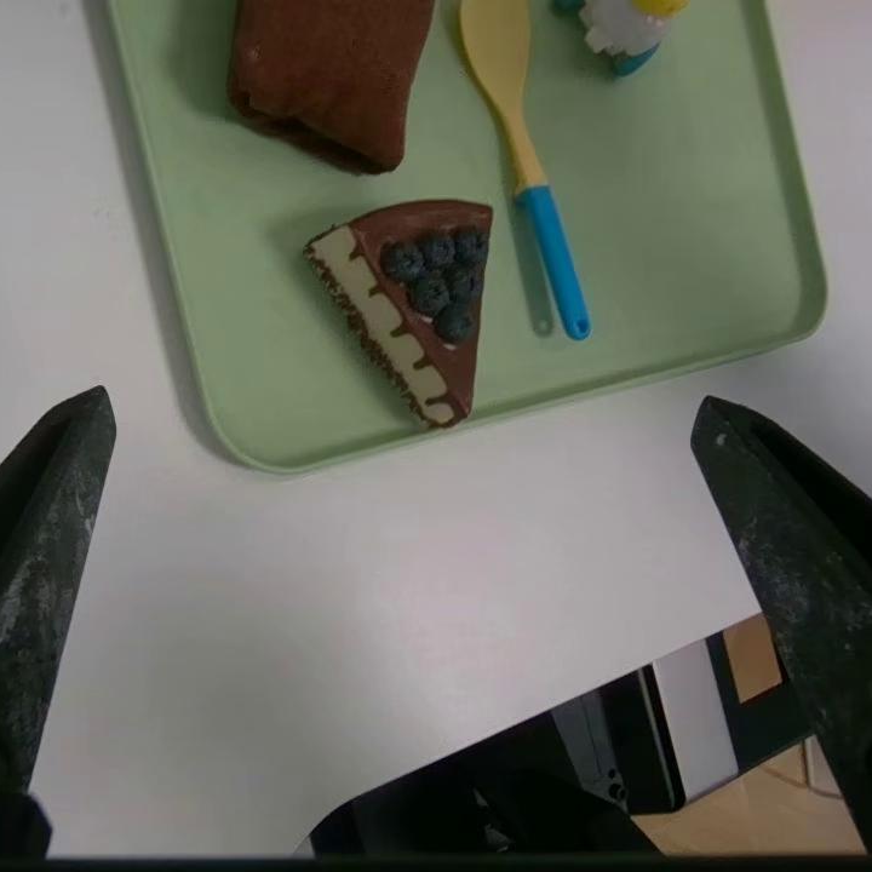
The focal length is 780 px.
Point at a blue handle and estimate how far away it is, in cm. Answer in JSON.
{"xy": [532, 198], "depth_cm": 37.3}
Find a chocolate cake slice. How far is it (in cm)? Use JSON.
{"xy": [397, 262], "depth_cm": 29.7}
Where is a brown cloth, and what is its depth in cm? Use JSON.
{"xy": [322, 68], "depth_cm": 29.4}
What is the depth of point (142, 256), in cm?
31.2
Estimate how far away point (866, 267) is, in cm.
49.0
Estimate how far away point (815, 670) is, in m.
0.093
